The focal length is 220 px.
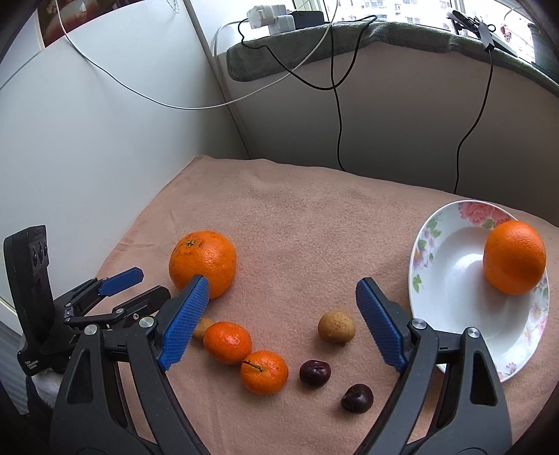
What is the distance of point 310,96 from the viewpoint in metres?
0.344

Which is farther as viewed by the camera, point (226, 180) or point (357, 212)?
point (226, 180)

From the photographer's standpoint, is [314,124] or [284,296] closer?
[284,296]

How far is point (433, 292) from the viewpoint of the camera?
13.9 cm

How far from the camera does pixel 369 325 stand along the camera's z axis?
0.295 ft

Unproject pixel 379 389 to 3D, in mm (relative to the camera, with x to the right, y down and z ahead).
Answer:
(76, 130, 116)

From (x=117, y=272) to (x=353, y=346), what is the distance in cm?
34.9

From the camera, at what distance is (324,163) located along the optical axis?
1.465 ft

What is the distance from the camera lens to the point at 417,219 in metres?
0.202

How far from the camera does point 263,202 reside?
0.918ft

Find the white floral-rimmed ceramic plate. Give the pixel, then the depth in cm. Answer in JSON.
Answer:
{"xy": [451, 280], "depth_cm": 14.7}

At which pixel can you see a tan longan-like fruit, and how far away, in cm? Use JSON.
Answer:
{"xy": [336, 327], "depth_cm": 14.1}

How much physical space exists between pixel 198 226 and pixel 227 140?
294 mm

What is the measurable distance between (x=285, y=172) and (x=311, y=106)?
0.530ft

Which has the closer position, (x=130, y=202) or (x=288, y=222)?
(x=288, y=222)

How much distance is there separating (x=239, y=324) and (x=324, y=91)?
0.371 meters

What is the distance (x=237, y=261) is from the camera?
23.4cm

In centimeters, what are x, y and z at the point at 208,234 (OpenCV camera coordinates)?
(-7.3, 1.3, 20.9)

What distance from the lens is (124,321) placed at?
0.371 feet
